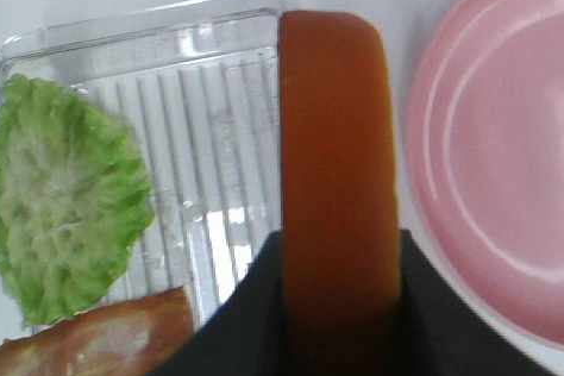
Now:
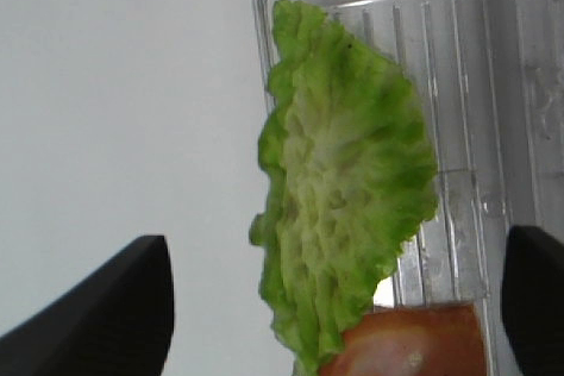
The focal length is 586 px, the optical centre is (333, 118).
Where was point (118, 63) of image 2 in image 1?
out of view
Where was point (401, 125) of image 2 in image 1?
[125, 162]
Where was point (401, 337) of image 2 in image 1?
[132, 320]
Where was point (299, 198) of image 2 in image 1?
[33, 208]
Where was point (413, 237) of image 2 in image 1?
[137, 242]
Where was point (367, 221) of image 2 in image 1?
[99, 233]
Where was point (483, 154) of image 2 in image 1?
[186, 177]
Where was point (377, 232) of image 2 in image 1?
[109, 241]
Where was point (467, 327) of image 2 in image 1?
[180, 304]
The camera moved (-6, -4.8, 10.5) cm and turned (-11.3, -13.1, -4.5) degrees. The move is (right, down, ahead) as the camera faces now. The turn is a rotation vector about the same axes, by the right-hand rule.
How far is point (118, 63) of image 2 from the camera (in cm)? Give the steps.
Match in image 1: out of view, so can't triangulate
Depth ≈ 23.4 cm
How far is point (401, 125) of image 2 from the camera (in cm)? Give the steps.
Match in image 1: (125, 162)
Lens distortion: small
With the camera's turn undone = (125, 162) rotated by (11.3, 13.1, 4.5) degrees = (268, 36)
Disparity in x = 268 - 401 = -133 px
Pixels from centre = 268 - 333 = -65 px
Depth = (focal length * move right - pixels from centre * move ahead) / disparity = (586 * (-6) - (-65) * 10.5) / (-133) = (-3516 - (-682.5)) / (-133) = -2833.5 / (-133) = 21.3 cm
